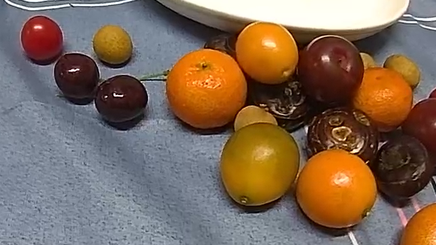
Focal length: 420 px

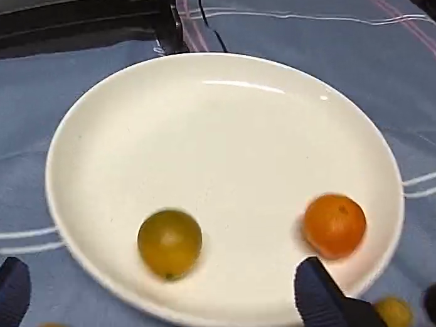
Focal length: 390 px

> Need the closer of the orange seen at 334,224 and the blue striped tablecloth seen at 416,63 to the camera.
the orange
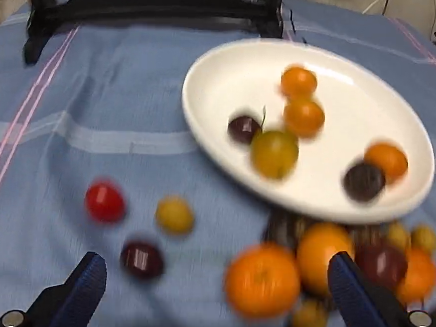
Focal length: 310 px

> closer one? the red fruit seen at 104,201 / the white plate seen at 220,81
the red fruit
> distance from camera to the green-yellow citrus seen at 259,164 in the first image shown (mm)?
185 mm
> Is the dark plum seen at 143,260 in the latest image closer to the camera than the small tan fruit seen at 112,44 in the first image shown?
yes
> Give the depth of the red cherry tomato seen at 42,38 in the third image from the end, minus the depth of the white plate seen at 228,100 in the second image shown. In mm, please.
-77 mm
